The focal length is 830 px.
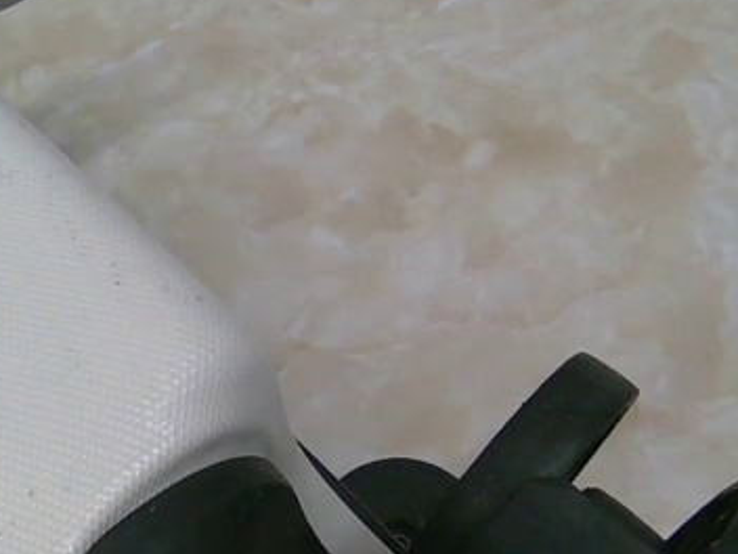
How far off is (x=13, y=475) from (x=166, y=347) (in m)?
0.03

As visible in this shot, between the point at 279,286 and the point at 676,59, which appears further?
the point at 676,59

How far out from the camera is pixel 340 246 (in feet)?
1.18

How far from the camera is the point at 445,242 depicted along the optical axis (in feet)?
1.19

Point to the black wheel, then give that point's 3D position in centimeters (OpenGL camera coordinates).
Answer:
(554, 464), at (2.8, -2.9, -13.0)

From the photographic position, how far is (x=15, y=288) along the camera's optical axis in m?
0.11

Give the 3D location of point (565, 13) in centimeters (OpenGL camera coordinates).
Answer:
(9.3, 12.6, -42.4)

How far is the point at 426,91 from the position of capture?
40.1 cm

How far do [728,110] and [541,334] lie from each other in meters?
0.14

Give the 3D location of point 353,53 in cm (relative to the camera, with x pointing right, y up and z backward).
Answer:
(-0.9, 10.7, -41.2)

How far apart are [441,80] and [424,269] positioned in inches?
4.02

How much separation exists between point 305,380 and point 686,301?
15.7 centimetres

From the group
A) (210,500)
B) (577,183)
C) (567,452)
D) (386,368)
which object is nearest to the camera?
(210,500)

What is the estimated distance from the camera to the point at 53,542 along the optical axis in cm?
9.3

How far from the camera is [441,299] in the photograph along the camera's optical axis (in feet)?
1.14

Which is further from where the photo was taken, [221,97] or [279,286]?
[221,97]

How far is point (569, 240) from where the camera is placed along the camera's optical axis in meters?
0.36

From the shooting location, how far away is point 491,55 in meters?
0.41
